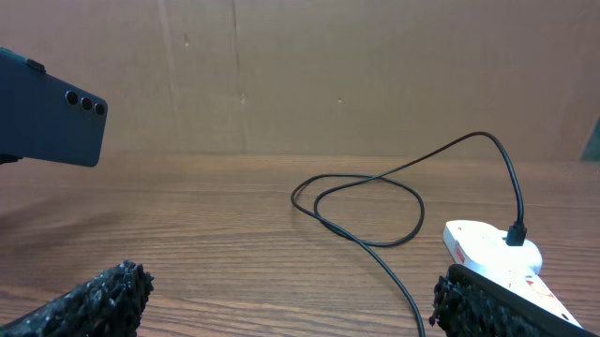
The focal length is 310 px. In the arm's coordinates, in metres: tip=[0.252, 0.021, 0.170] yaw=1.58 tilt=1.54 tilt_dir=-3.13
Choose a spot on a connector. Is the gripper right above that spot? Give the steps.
Connector: pixel (517, 230)
Spot straight below the gripper: below the picture
Gap right in the picture ≈ 0.201 m
Gap up in the picture ≈ 0.158 m
Picture right, in the arm's axes = (cos(yaw), sin(yaw)) = (cos(1.58), sin(1.58)) = (-0.009, 1.000)
Picture up, in the arm's axes = (-sin(yaw), cos(yaw)) = (-1.000, -0.009)
Move = gap right · picture right + gap up · picture up = 0.201 · (-0.009, 1.000) + 0.158 · (-1.000, -0.009) = (-0.160, 0.200) m
Target = tip + move = (0.252, 0.021) + (-0.160, 0.200) = (0.092, 0.221) m
Length of the move = √((-0.160)² + 0.200²) = 0.256 m
Lined up (within 0.02 m)? 0.256 ≥ 0.02, so no
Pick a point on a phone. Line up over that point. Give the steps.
Phone: pixel (52, 115)
Spot straight below the gripper: below the picture
Gap right in the picture ≈ -0.223 m
Gap up in the picture ≈ 0.192 m
Picture right, in the arm's axes = (cos(yaw), sin(yaw)) = (cos(1.58), sin(1.58)) = (-0.009, 1.000)
Picture up, in the arm's axes = (-sin(yaw), cos(yaw)) = (-1.000, -0.009)
Move = gap right · picture right + gap up · picture up = -0.223 · (-0.009, 1.000) + 0.192 · (-1.000, -0.009) = (-0.190, -0.225) m
Target = tip + move = (0.252, 0.021) + (-0.190, -0.225) = (0.062, -0.204) m
Length of the move = √((-0.190)² + (-0.225)²) = 0.294 m
Lined up before the move (within 0.02 m)? 0.294 ≥ 0.02, so no
